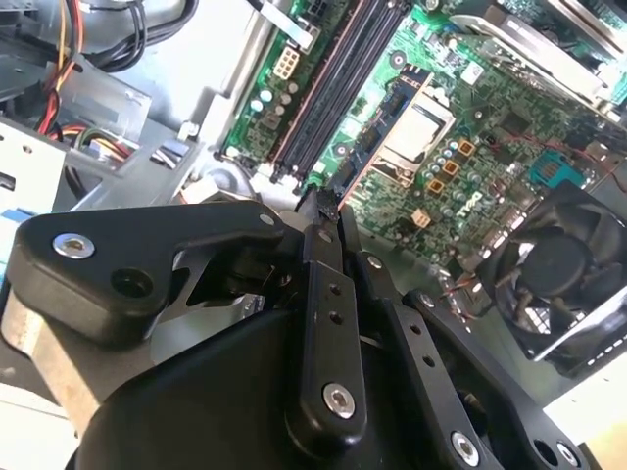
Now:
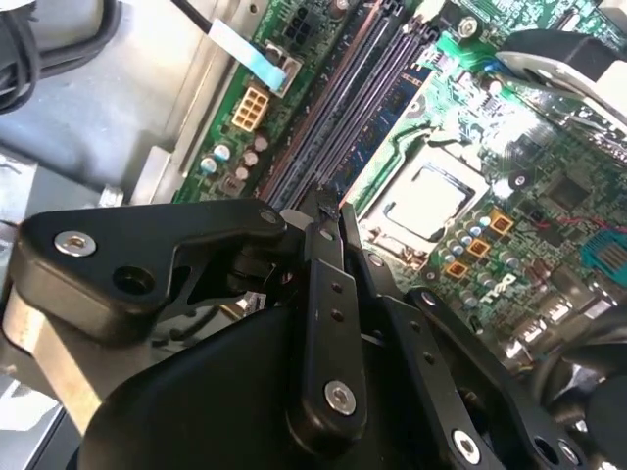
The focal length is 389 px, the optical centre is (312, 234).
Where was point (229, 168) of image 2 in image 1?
[270, 109]
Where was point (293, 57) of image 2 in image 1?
[315, 26]
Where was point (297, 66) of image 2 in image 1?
[317, 32]
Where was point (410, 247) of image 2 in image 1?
[400, 168]
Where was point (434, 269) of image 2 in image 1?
[419, 188]
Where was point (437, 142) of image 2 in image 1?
[416, 86]
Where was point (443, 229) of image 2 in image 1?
[423, 153]
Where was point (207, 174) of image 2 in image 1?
[253, 114]
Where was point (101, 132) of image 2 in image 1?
[177, 87]
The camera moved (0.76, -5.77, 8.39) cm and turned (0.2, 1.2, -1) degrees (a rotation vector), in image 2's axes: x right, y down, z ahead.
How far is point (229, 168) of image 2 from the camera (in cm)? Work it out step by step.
Same point in image 1: (270, 109)
Lens distortion: small
Corrected for the turn = (270, 109) rotated by (-0.2, -1.2, 1) degrees = (264, 109)
Shift in y = 109 - 168 = -59 px
Pixels from centre = 109 - 234 = -125 px
Depth = (focal length * move down - pixels from centre * move ahead) / shift = (389 * (-5.77) - (-125) * 8.39) / (-59) = (-2244.53 - (-1048.75)) / (-59) = -1195.78 / (-59) = 20.3 cm
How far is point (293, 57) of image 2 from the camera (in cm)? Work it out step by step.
Same point in image 1: (315, 26)
Lens distortion: small
Corrected for the turn = (315, 26) rotated by (-0.2, -1.2, 1) degrees = (310, 28)
Shift in y = 28 - 57 = -29 px
Pixels from centre = 28 - 234 = -206 px
Depth = (focal length * move down - pixels from centre * move ahead) / shift = (389 * (-5.77) - (-206) * 8.39) / (-29) = (-2244.53 - (-1728.34)) / (-29) = -516.19 / (-29) = 17.8 cm
